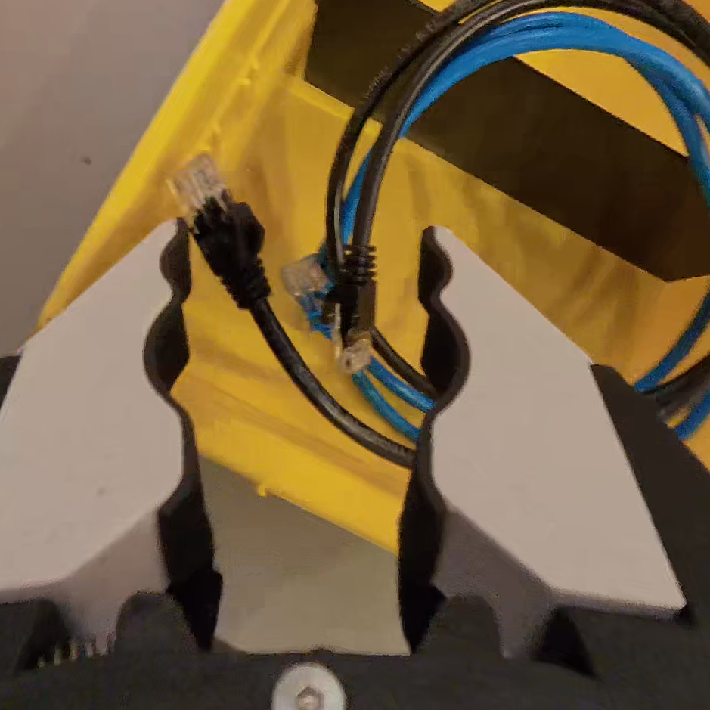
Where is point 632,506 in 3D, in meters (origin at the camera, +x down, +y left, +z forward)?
(0.017, -0.032, 0.076)

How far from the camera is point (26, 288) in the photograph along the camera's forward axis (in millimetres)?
216

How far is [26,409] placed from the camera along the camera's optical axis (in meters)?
0.08

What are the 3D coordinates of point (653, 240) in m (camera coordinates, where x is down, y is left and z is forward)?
(-0.049, -0.120, 0.254)

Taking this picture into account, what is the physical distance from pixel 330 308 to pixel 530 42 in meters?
0.10

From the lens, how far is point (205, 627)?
22.9 centimetres

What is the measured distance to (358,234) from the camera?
17.3 centimetres

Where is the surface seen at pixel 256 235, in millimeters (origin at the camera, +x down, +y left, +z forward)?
(-32, 26, 153)

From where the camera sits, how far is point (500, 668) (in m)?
0.06

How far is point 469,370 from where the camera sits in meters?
0.09

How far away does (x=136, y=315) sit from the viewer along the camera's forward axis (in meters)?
0.10

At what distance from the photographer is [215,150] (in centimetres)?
17.5

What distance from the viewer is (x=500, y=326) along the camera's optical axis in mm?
101
